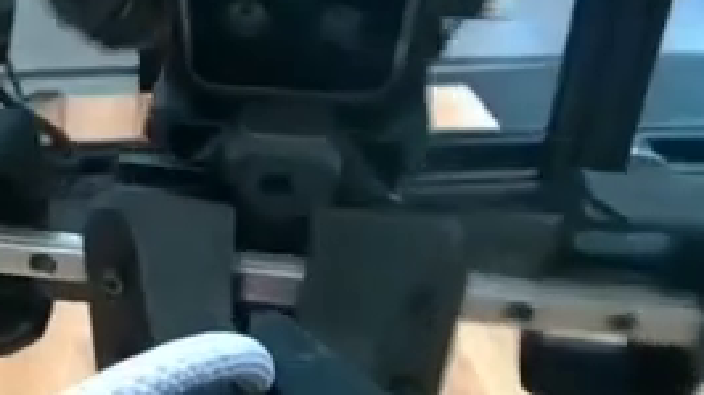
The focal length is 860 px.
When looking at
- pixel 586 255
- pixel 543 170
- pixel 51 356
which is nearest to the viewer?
pixel 586 255

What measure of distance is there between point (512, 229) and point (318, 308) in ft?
0.20

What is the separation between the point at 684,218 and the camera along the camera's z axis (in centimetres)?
22.8

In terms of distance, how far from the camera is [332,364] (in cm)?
9.0

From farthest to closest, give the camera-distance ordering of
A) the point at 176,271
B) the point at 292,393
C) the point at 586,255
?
1. the point at 586,255
2. the point at 176,271
3. the point at 292,393

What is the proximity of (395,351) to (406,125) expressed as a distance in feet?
0.19

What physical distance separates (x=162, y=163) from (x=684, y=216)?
0.13 metres

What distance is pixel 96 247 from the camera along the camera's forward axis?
0.678 ft

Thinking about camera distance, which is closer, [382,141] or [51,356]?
[382,141]

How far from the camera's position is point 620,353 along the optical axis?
246mm

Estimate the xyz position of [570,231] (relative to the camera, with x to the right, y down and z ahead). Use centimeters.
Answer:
(5.3, 0.9, 23.3)

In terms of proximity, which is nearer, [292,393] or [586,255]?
[292,393]

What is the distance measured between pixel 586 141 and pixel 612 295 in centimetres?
25.3

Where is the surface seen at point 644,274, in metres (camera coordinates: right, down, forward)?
(0.071, 0.019, 0.233)

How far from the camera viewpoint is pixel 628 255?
23.2 centimetres

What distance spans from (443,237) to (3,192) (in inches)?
4.56

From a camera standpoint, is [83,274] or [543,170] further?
[543,170]

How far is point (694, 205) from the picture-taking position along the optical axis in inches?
9.19

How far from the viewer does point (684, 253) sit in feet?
0.75

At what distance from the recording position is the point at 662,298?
23.2cm

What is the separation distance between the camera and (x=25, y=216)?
0.748 ft

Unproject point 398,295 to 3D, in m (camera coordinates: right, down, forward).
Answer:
(0.010, 0.023, 0.209)

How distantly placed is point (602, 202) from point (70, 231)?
0.14 m
